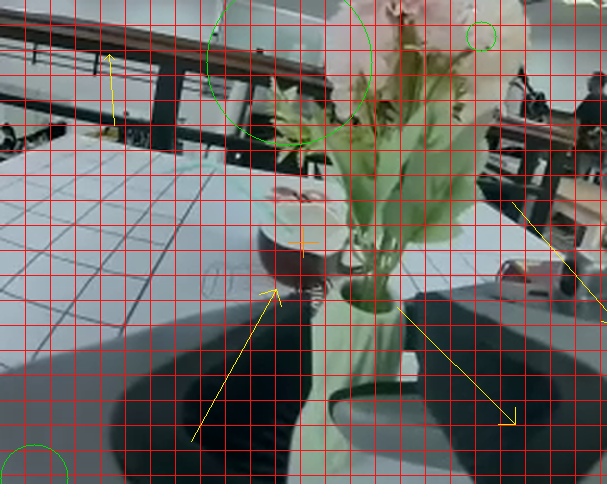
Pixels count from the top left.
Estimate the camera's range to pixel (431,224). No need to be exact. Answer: 156 millimetres
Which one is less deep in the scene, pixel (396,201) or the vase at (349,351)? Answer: Pixel (396,201)
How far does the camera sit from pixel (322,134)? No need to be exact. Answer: 154 millimetres
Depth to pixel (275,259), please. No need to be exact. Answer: 368 millimetres
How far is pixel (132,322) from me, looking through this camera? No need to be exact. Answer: 293 millimetres
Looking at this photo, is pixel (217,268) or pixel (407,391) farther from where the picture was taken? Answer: Pixel (217,268)
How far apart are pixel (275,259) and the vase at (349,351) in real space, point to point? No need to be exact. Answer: 208 millimetres
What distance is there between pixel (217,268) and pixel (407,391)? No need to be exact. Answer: 280 millimetres
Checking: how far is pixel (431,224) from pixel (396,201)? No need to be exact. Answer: 25 millimetres
